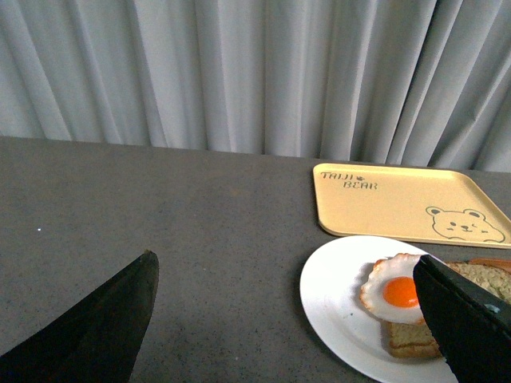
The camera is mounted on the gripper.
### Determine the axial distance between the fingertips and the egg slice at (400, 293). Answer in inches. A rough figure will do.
7

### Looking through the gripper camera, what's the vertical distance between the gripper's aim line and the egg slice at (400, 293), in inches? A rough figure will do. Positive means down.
8

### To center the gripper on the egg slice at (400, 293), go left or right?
right

